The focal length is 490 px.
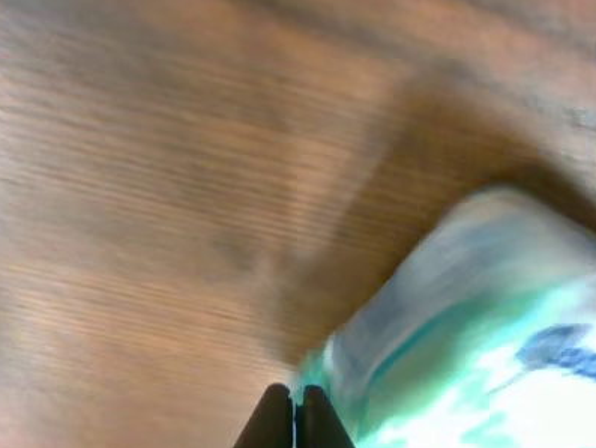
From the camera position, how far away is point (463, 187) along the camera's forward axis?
8.9 centimetres

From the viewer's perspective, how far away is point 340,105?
0.081m

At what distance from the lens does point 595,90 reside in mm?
78

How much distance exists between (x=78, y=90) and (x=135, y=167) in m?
0.016

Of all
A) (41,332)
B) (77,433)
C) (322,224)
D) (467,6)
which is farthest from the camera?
(77,433)

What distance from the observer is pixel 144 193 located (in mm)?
94

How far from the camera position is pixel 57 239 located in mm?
101

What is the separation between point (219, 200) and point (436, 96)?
43 millimetres

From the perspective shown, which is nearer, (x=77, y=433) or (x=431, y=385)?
(x=431, y=385)

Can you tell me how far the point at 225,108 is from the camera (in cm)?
8.2

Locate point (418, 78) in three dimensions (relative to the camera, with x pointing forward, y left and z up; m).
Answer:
(0.078, -0.019, 0.023)

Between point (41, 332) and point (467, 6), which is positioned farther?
point (41, 332)

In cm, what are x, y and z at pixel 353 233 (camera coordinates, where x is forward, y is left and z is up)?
(9.7, -1.1, -0.2)

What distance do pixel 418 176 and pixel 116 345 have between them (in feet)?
0.277

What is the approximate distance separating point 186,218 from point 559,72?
2.75 inches

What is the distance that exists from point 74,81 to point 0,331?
0.074 metres

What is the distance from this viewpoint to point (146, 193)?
94 mm

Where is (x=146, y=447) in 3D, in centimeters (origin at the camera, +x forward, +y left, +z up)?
(15.0, 4.7, -7.0)

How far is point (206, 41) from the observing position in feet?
0.249

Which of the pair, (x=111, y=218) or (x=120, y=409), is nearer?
(x=111, y=218)

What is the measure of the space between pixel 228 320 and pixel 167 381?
3.1 cm

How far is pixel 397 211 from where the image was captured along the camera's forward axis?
0.093m

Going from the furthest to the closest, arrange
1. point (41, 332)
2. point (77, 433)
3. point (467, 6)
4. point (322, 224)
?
point (77, 433)
point (41, 332)
point (322, 224)
point (467, 6)
